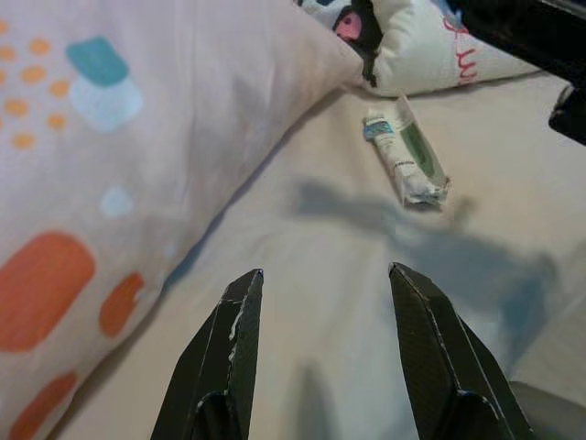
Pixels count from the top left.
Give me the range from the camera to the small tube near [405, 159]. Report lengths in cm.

29.8 cm

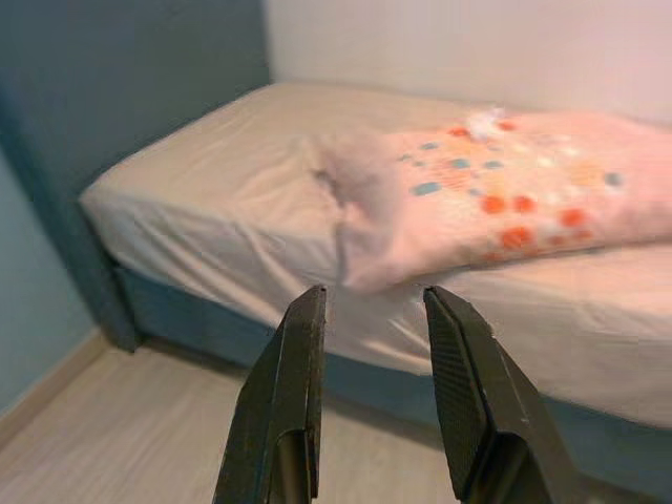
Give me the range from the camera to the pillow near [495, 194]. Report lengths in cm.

57.8 cm

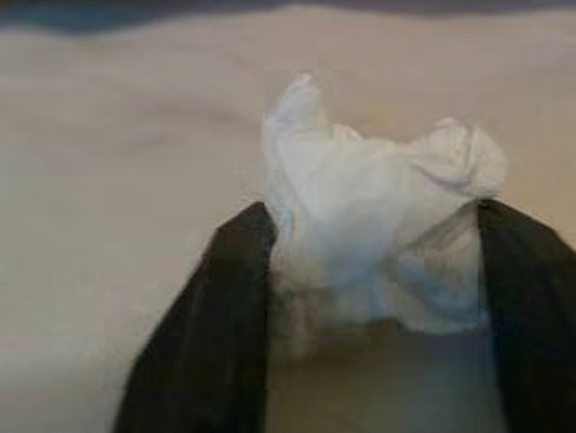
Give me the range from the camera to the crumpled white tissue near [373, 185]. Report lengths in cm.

9.3 cm

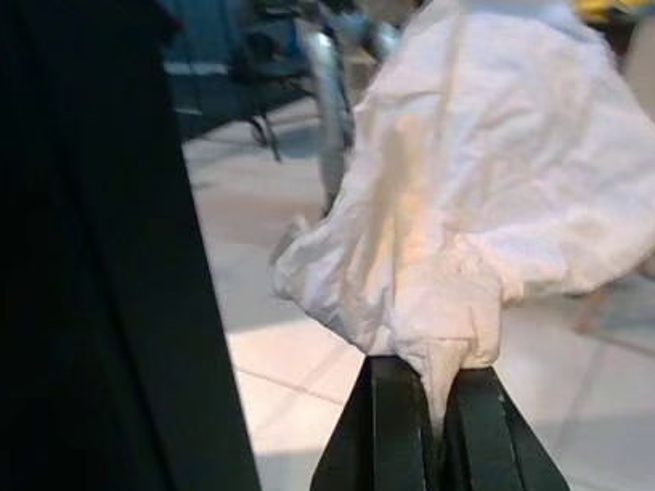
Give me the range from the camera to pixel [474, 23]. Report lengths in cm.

13.5 cm

